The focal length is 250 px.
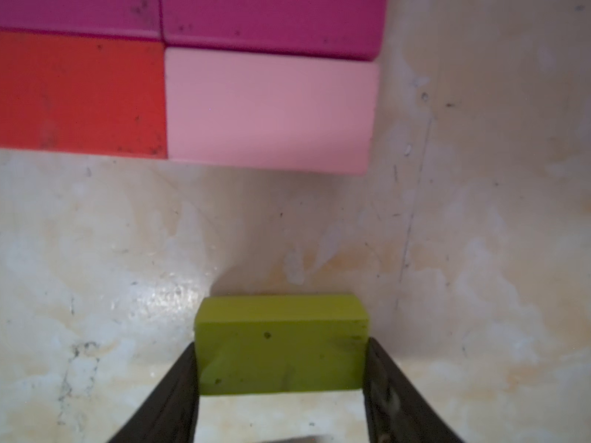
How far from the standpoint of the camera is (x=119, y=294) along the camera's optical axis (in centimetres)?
9.5

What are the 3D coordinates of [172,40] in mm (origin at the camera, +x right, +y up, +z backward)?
(-34, 47, -65)

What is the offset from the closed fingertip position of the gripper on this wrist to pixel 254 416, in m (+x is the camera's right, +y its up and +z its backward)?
(-0.011, -0.033, -0.017)

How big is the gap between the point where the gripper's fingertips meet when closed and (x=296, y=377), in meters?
0.010

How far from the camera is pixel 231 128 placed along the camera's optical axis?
0.071 metres

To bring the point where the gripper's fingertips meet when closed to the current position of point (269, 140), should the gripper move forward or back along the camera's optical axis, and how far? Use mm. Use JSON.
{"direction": "back", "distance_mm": 22}

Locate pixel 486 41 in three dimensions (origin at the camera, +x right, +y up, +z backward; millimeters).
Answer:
(62, 55, -87)

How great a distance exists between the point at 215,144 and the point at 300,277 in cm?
5.7

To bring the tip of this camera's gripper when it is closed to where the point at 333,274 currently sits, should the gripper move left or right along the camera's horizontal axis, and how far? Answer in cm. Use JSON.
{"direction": "right", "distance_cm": 2.2}

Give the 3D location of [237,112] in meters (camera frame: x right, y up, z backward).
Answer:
(-0.017, 0.030, -0.071)

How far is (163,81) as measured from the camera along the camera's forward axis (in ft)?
0.219

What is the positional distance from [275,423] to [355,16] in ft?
0.485

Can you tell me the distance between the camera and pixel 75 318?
96mm

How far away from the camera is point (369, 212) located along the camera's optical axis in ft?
0.315

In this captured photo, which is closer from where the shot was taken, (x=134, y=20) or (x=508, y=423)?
(x=134, y=20)

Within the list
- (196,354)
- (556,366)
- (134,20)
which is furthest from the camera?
(556,366)

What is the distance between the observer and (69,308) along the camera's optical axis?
3.73 inches

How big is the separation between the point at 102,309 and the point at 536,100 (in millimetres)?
178

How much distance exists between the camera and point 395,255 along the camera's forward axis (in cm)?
10.1

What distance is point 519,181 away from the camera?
9.9cm

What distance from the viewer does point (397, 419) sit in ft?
0.249

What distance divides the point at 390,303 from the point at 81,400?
5.59 inches

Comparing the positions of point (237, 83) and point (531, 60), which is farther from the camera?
point (531, 60)

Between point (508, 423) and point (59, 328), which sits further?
point (508, 423)

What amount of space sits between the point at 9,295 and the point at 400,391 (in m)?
0.149

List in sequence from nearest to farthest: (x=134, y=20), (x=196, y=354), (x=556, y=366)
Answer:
1. (x=134, y=20)
2. (x=196, y=354)
3. (x=556, y=366)

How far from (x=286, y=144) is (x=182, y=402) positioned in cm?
8.2
